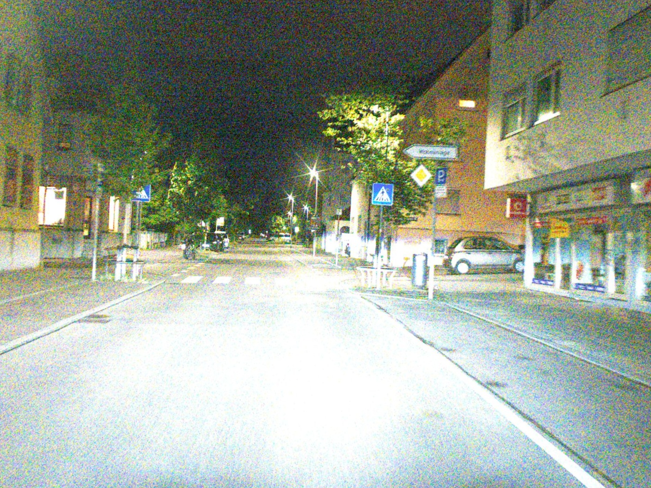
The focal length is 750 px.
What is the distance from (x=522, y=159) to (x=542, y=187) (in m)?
2.26

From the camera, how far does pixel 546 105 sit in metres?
20.0

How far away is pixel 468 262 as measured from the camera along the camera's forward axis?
101 feet

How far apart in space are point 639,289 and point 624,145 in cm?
372

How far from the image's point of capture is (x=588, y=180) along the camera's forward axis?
2029 centimetres

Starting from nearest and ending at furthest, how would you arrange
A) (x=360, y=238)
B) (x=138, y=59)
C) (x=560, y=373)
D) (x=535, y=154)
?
1. (x=560, y=373)
2. (x=535, y=154)
3. (x=138, y=59)
4. (x=360, y=238)

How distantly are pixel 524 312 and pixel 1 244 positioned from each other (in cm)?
1561

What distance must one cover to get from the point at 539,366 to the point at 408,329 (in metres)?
3.81

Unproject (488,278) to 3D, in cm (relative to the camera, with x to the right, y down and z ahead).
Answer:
(613, 123, 2825)

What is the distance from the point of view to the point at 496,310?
16524mm

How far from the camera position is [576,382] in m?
8.35

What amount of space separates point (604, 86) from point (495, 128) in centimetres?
733

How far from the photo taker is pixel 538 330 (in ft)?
42.6

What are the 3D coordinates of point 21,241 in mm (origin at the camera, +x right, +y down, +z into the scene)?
(-9953, -68, 24669)

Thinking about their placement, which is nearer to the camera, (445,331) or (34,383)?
(34,383)

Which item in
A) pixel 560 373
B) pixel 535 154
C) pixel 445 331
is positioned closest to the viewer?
pixel 560 373

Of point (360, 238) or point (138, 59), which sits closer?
point (138, 59)

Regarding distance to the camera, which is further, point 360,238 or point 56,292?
point 360,238

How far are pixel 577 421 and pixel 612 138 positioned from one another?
35.3ft

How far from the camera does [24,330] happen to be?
36.2 ft

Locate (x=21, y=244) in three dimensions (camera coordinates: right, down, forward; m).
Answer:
(-9.95, 0.03, 24.68)

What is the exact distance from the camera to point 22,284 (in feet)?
60.7

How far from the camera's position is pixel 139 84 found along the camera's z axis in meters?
22.6
